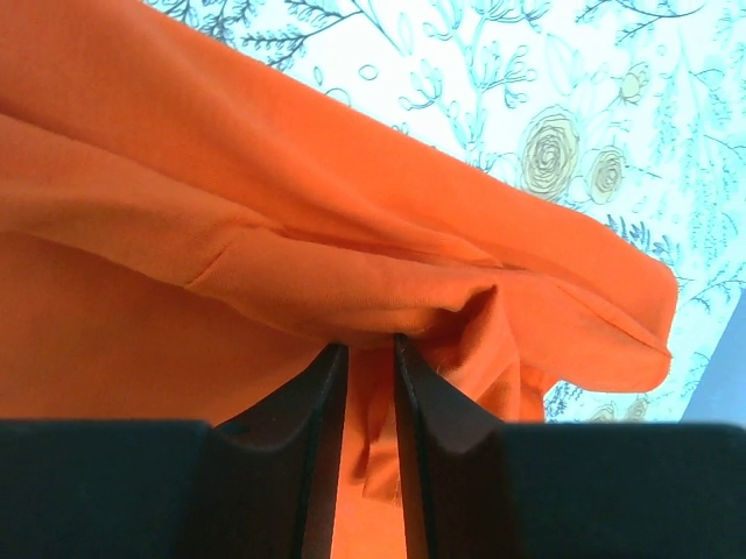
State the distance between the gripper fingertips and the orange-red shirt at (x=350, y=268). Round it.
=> 3 centimetres.
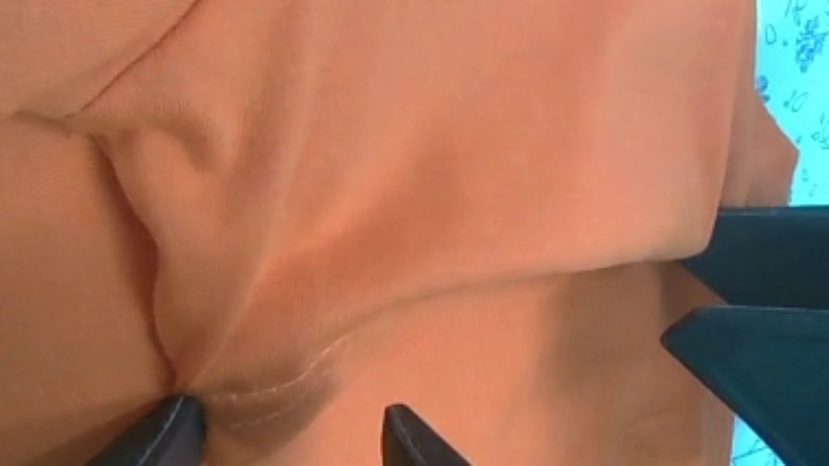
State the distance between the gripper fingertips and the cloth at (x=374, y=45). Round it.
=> 6 centimetres.
